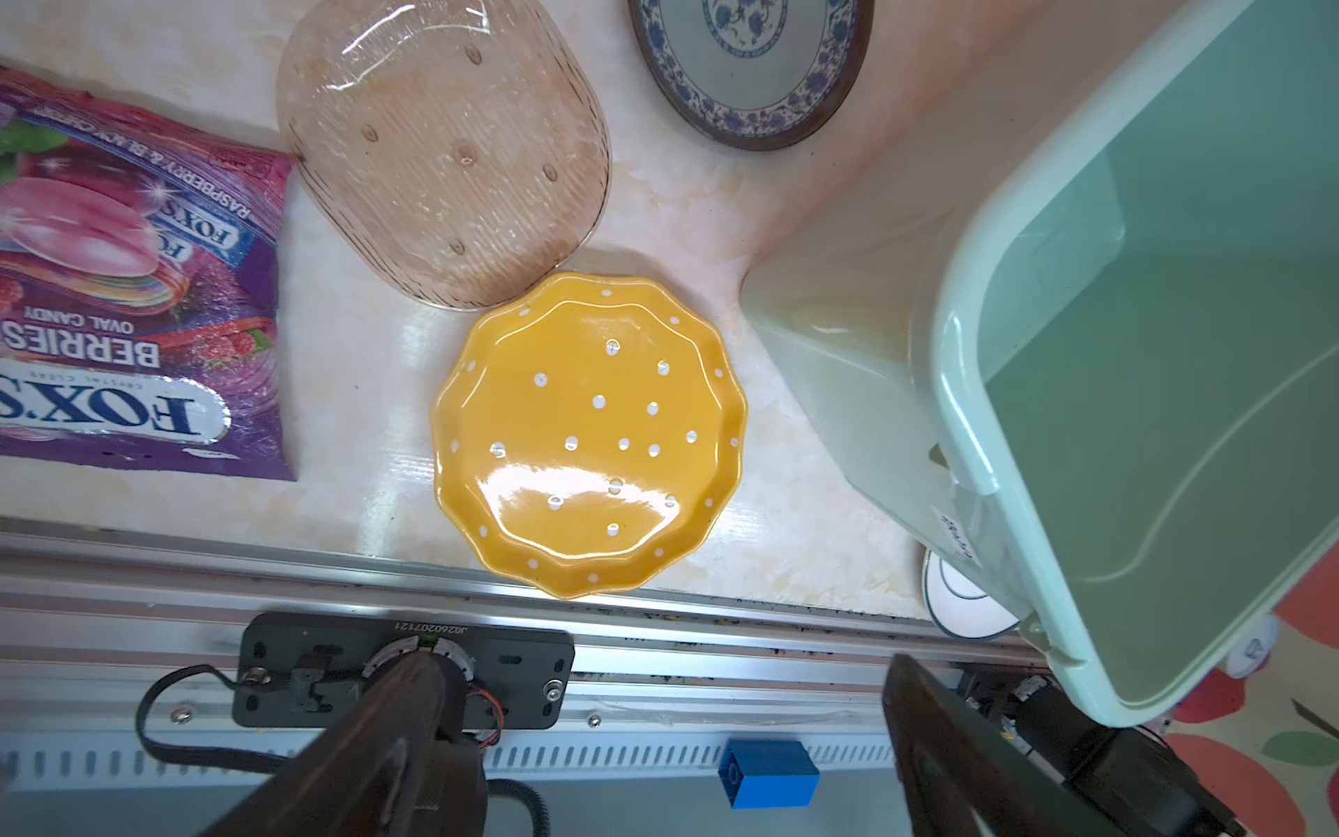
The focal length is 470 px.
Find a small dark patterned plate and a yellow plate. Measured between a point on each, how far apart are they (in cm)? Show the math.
Small dark patterned plate: at (755, 65), depth ≈ 28.3 cm
Yellow plate: at (593, 408), depth ≈ 30.1 cm
Difference in the image plane ≈ 21.9 cm
Depth difference = 30.1 - 28.3 = 1.8 cm
Total distance = √(difference in the image plane² + depth difference²) = √(21.9² + 1.8²) = 22.0 cm
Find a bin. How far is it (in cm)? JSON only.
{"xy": [1048, 321], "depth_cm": 38.5}
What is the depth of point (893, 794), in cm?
49.1
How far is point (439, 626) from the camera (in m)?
0.316
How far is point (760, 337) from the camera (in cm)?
32.7
